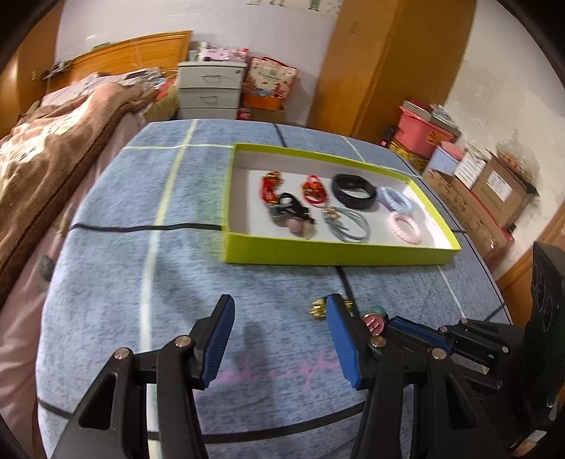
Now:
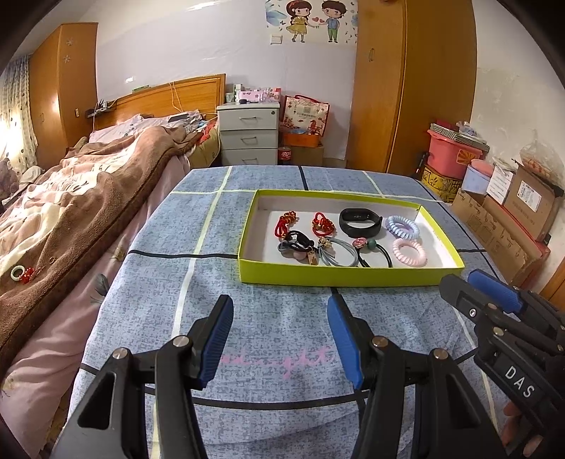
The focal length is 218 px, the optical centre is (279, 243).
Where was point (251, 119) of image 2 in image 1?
[214, 77]
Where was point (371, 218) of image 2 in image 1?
[364, 187]
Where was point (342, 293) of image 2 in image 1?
[349, 275]
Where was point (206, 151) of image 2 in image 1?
[163, 109]
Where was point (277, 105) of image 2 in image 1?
[244, 64]
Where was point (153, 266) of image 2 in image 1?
[103, 246]
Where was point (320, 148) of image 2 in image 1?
[281, 111]
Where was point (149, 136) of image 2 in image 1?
[104, 92]
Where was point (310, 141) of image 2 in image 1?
[271, 104]
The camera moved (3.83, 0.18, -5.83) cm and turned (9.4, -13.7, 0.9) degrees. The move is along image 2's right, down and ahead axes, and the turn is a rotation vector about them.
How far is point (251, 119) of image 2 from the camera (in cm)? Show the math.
Same point in image 1: (214, 77)
Lens distortion: too large to triangulate
Depth ~ 118.9 cm
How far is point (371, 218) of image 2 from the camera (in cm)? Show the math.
Same point in image 1: (364, 187)
Lens distortion: too large to triangulate
Depth ~ 30.7 cm
